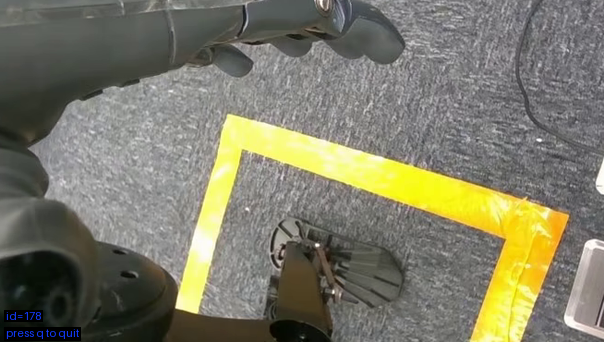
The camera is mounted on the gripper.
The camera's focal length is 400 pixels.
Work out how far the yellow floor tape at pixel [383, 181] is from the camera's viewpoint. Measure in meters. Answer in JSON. {"result_m": 0.64}
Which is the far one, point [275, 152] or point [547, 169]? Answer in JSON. {"result": "point [275, 152]"}
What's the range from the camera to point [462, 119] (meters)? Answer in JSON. {"result_m": 0.59}
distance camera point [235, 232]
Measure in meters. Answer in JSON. {"result_m": 0.77}
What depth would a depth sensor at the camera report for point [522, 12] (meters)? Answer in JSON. {"result_m": 0.56}
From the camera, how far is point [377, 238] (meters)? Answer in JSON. {"result_m": 0.64}
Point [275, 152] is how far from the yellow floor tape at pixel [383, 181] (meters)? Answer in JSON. {"result_m": 0.21}
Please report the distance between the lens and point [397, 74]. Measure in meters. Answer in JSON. {"result_m": 0.64}
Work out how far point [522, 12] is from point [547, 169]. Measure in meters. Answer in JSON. {"result_m": 0.22}
